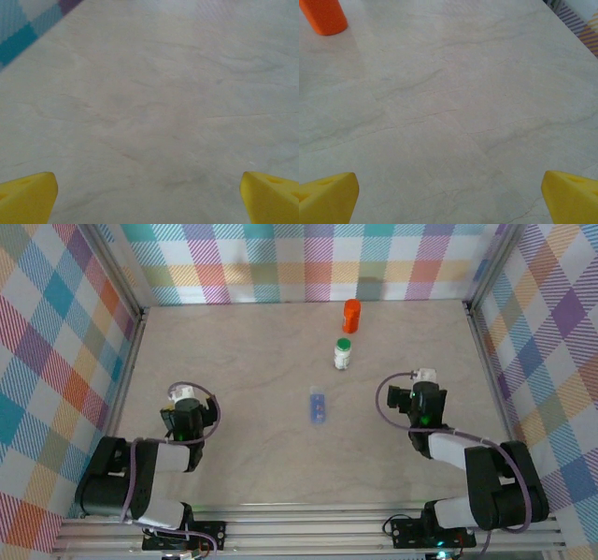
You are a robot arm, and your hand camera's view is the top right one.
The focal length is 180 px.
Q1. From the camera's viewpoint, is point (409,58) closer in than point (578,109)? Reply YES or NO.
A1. NO.

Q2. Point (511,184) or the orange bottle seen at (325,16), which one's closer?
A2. point (511,184)

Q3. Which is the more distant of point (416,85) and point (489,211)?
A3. point (416,85)

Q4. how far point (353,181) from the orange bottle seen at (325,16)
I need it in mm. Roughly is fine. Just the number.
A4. 280

